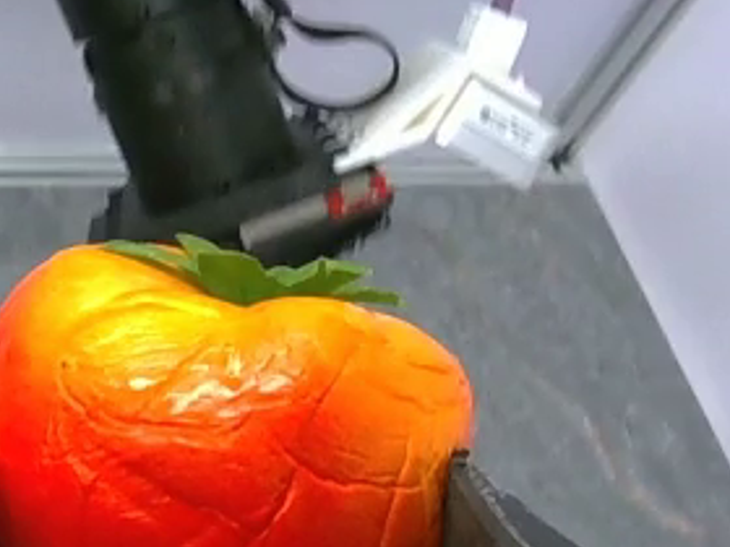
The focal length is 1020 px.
Tell me the distance between the red-orange fruit located at <215, 477> and the surface at <658, 530>. Reply in plain English.

The surface at <658, 530> lies at a distance from the red-orange fruit located at <215, 477> of about 715 millimetres.

Quick one: depth of the red-orange fruit located at <215, 477>? Reply in plain English.

The photo places the red-orange fruit located at <215, 477> at a depth of 124 millimetres.

Guess how far the surface at <525, 105> is from the lens. Reply in plain English.

From the viewpoint of this photo, the surface at <525, 105> is 341 millimetres away.

